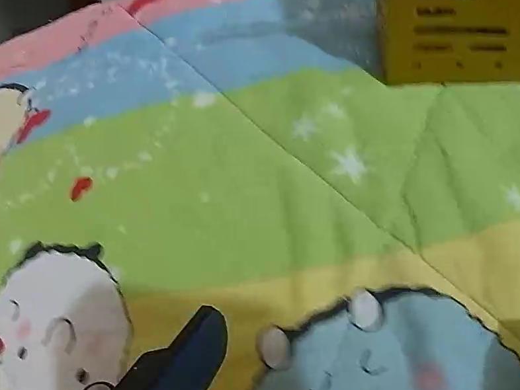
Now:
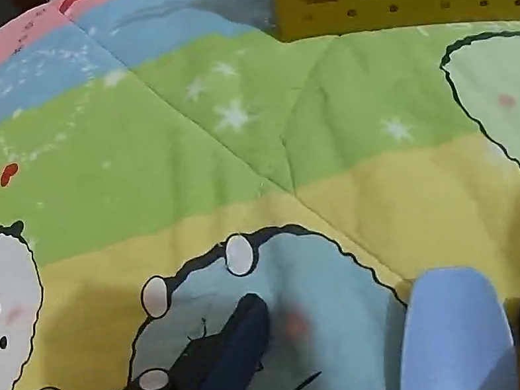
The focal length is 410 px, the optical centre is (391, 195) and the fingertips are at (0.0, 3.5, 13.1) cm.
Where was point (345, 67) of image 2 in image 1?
[459, 124]
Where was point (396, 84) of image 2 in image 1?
[511, 148]
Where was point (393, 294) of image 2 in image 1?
[516, 357]
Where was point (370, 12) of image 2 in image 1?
[476, 66]
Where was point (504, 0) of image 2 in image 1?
out of view
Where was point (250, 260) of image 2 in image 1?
[377, 317]
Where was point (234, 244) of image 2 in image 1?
[360, 299]
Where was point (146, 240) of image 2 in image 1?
[259, 287]
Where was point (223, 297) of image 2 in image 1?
[349, 352]
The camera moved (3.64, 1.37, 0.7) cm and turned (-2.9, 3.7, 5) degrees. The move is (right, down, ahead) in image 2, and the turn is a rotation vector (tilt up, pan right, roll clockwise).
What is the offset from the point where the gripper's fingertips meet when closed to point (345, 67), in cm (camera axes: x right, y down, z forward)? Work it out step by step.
Match in image 1: (459, 124)
Lens distortion: small
Without the rotation = (459, 124) rotated by (2.9, -3.7, -5) degrees = (425, 99)
Parallax in x = 425 - 345 = 80 px
Pixels from centre = 425 - 391 = 34 px
Depth = (focal length · move right - pixels from centre · move ahead) / parallax = (410 · 3.64 - 34 · 0.7) / 80 = (1492.4 - 23.8) / 80 = 1468.6 / 80 = 18.4 cm
Right of the camera ≈ -2.1 cm
Down from the camera ≈ -6.0 cm
Offset = (right, down, depth) - fingertips = (-2.1, -6.0, 18.4) - (0.0, 3.5, 13.1) = (-2.1, -9.5, 5.3) cm
Between the fingers? no
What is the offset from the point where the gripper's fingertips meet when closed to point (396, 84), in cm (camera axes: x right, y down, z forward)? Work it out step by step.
Match in image 1: (511, 148)
Lens distortion: small
Without the rotation = (511, 148) rotated by (2.9, -3.7, -5) degrees = (478, 119)
Parallax in x = 478 - 396 = 82 px
Pixels from centre = 478 - 391 = 87 px
Depth = (focal length · move right - pixels from centre · move ahead) / parallax = (410 · 3.64 - 87 · 0.7) / 82 = (1492.4 - 60.9) / 82 = 1431.5 / 82 = 17.5 cm
Right of the camera ≈ 0.2 cm
Down from the camera ≈ -4.9 cm
Offset = (right, down, depth) - fingertips = (0.2, -4.9, 17.5) - (0.0, 3.5, 13.1) = (0.2, -8.4, 4.4) cm
Between the fingers? no
